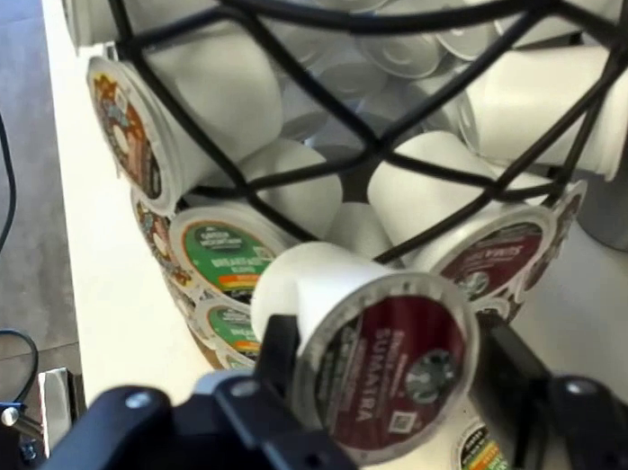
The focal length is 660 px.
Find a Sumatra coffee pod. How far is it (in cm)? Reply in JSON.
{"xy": [388, 326], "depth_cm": 15.1}
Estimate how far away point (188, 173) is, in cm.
19.1
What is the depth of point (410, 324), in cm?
15.2
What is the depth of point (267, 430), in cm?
10.8
